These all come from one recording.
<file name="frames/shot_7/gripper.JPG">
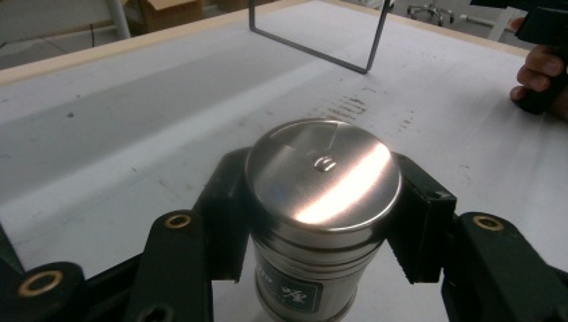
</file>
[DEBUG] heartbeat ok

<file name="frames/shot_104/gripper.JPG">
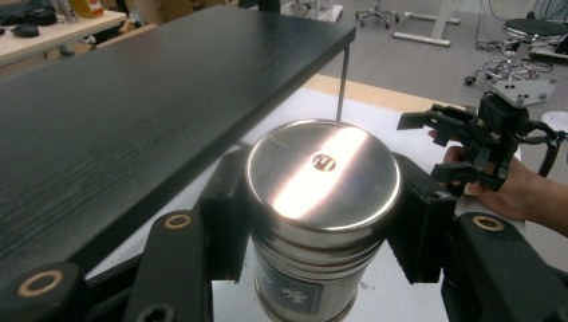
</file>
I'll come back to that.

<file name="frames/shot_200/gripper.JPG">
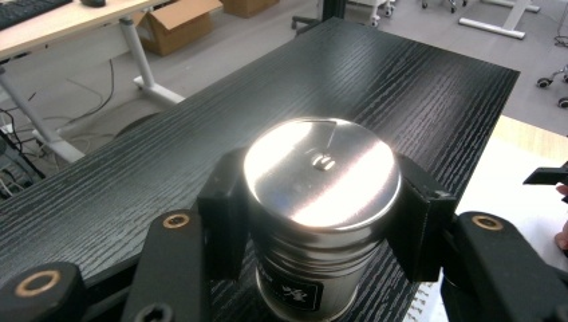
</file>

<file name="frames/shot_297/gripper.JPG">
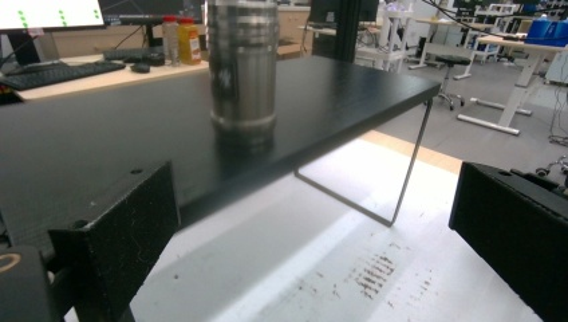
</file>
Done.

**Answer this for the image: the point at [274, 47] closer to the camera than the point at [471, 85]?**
yes

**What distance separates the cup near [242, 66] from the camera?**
15.9 cm

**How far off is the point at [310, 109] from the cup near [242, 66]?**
10.5 cm

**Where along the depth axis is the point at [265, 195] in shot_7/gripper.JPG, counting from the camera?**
6.2 cm

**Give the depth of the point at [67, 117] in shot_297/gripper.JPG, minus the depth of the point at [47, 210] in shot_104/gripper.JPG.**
7.8 cm

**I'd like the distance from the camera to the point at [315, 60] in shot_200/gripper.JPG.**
26.7 cm

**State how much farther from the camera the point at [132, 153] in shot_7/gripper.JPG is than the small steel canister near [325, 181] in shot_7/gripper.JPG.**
15.9 cm

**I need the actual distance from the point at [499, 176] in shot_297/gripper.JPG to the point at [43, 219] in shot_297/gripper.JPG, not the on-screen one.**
16.2 cm

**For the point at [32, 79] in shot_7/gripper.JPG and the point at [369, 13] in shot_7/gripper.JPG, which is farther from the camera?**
the point at [369, 13] in shot_7/gripper.JPG

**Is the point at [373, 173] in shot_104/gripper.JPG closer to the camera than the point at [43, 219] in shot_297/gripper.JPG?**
yes

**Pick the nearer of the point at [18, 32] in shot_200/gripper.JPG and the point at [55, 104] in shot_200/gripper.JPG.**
the point at [18, 32] in shot_200/gripper.JPG

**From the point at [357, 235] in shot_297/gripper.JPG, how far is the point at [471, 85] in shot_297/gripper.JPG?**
419.2 cm

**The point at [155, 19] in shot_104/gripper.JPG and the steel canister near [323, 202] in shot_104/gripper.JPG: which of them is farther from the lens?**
the point at [155, 19] in shot_104/gripper.JPG

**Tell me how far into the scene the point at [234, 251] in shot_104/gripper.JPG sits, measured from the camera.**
7.4 cm

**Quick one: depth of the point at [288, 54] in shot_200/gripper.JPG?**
27.6 cm

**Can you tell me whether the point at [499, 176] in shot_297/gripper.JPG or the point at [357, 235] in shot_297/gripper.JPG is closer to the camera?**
the point at [499, 176] in shot_297/gripper.JPG

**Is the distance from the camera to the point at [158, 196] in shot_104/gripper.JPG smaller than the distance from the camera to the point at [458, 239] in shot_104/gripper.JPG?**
no

